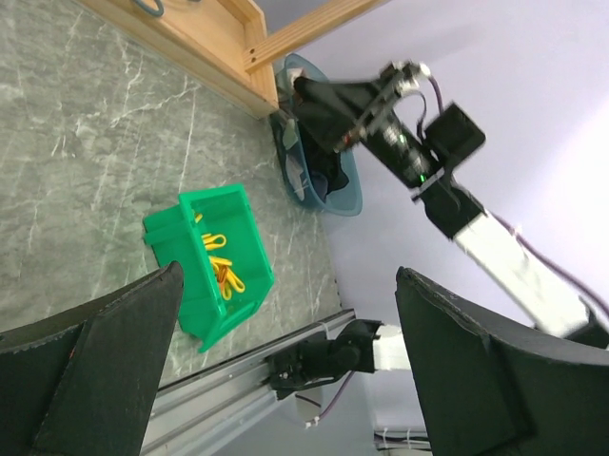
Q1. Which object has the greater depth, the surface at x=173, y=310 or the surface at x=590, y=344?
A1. The surface at x=590, y=344.

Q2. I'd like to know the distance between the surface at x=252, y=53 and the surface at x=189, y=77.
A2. 0.209 m.

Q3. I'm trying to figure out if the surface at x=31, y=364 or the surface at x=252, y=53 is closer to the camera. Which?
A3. The surface at x=31, y=364.

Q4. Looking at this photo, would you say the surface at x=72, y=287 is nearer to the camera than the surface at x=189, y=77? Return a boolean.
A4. True

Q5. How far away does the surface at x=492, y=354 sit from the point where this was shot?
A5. 0.074 m.

